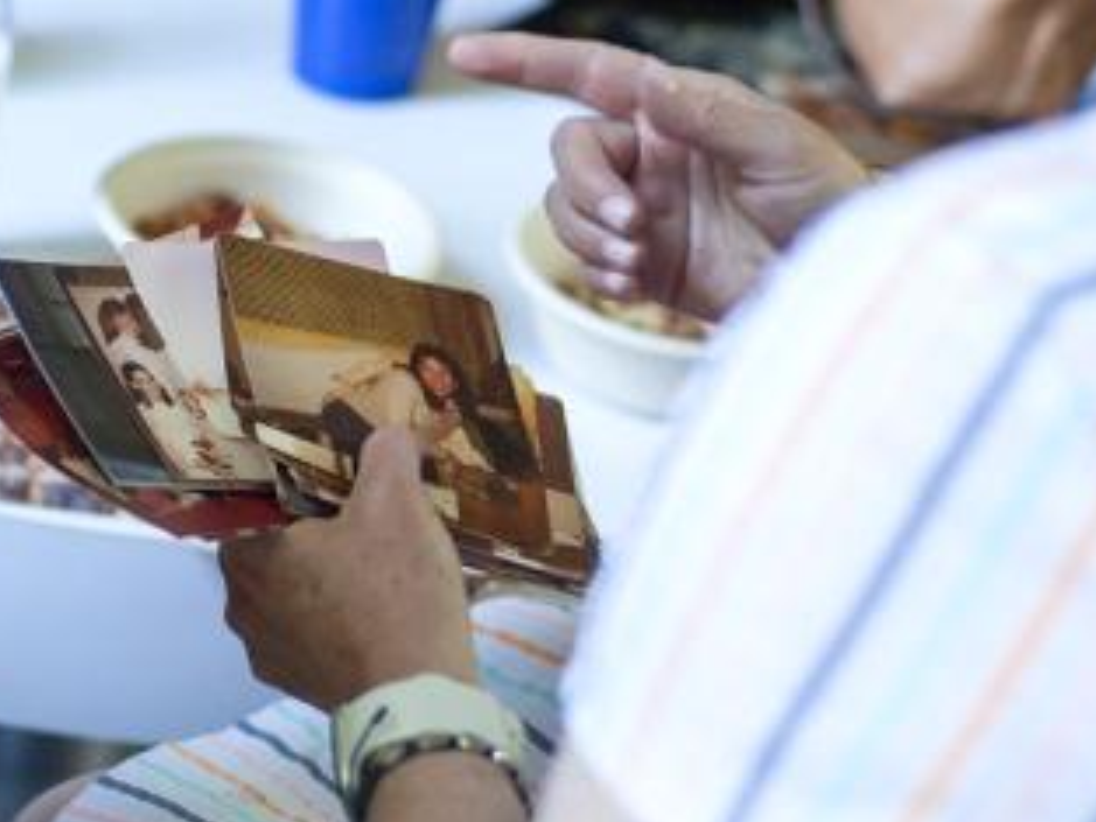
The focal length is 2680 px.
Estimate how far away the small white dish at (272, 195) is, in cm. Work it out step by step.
Edge pixels: (96, 182), (436, 221)
Physical size ≈ 18.4 cm
Size in the image = √((436 − 96)² + (221 − 182)²) = 342 px
Distance = focal length × physical size / size in the image = 2680 × 18.4 / 342 = 144.2 cm
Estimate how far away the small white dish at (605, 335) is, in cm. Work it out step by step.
Edge pixels: (506, 245), (682, 389)
Physical size ≈ 11.4 cm
Size in the image = √((682 − 506)² + (389 − 245)²) = 227 px
Distance = focal length × physical size / size in the image = 2680 × 11.4 / 227 = 134.6 cm
